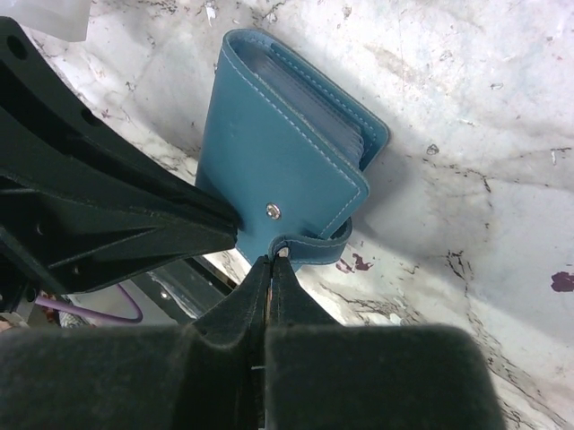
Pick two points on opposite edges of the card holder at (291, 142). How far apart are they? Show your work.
Actual size ~ 7.4 cm
Edges: (272, 255), (310, 64)
Size in the image = sqrt((310 - 272)**2 + (255 - 64)**2) = 195 px
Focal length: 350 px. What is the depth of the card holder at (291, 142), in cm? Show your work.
Distance = focal length * actual size / size in the image = 350 * 7.4 / 195 = 13.3 cm
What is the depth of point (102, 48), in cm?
22.2
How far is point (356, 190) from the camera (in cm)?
11.6
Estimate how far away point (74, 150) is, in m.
0.139
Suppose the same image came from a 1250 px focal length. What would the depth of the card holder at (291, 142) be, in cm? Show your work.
Distance = focal length * actual size / size in the image = 1250 * 7.4 / 195 = 47.4 cm
